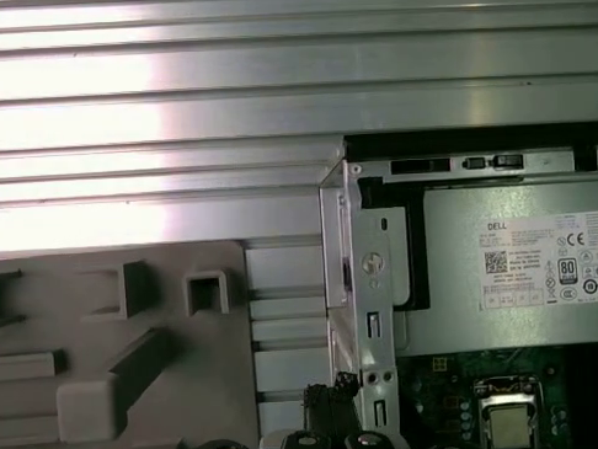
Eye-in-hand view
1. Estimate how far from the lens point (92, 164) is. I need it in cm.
Around 37.9cm.
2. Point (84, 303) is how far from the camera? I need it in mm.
Around 371mm.
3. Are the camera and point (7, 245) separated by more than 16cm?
Yes.
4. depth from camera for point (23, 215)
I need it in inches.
Around 14.9in.
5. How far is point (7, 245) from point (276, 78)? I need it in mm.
Around 247mm.
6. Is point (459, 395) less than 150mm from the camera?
No.
